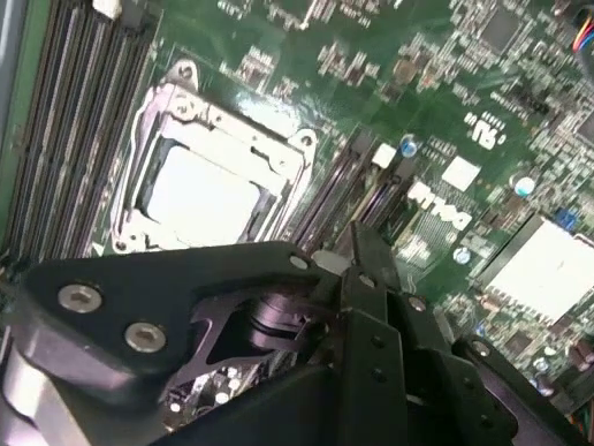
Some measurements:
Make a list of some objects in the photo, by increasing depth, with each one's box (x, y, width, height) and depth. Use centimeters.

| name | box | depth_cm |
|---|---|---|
| black memory slot | [6, 2, 63, 256] | 17.4 |
| black memory slot | [70, 33, 81, 224] | 18.3 |
| black memory slot | [40, 20, 72, 238] | 19.1 |
| black memory slot | [24, 13, 69, 249] | 21.2 |

